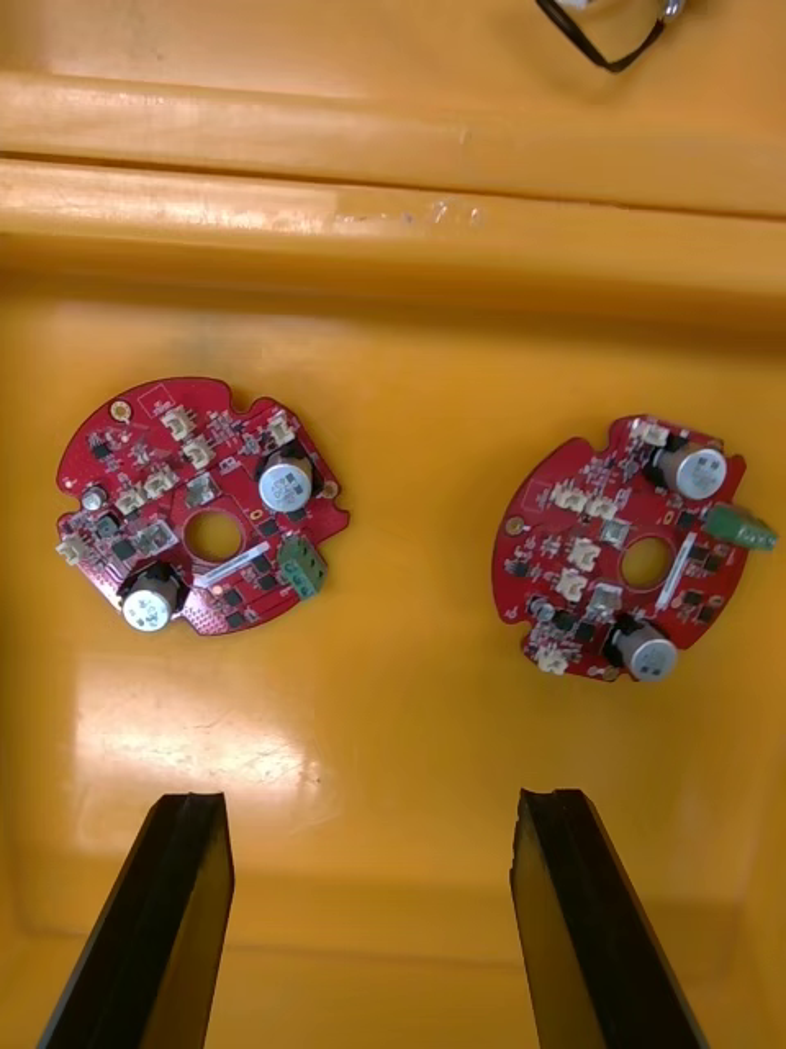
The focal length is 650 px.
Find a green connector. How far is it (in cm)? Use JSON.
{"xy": [298, 563], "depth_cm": 20.9}
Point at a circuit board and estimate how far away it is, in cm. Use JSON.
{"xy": [138, 479], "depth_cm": 20.8}
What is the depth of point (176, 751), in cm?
24.8
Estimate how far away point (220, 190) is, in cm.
13.8
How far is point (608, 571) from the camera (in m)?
0.215
